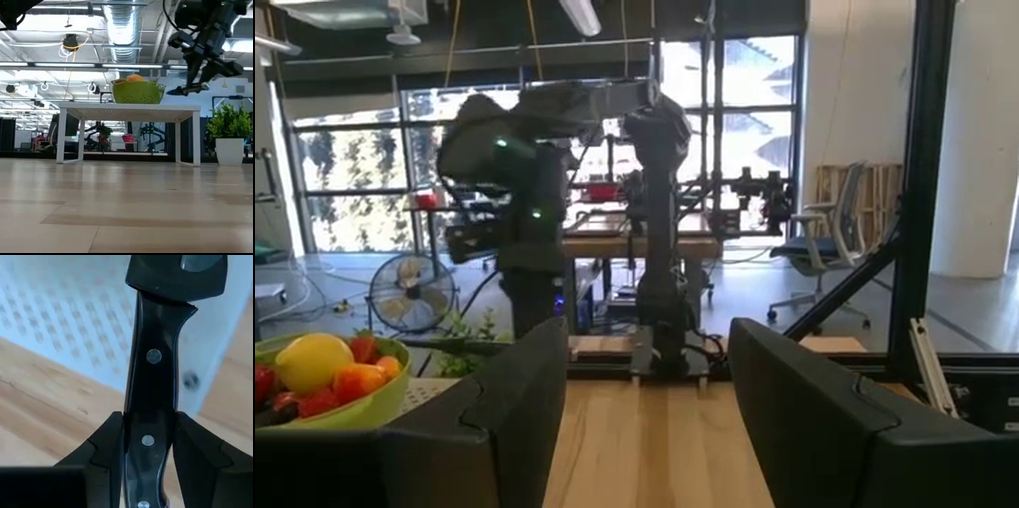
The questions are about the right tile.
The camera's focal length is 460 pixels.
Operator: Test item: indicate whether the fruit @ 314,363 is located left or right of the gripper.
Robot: Left
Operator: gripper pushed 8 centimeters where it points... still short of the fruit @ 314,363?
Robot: Yep
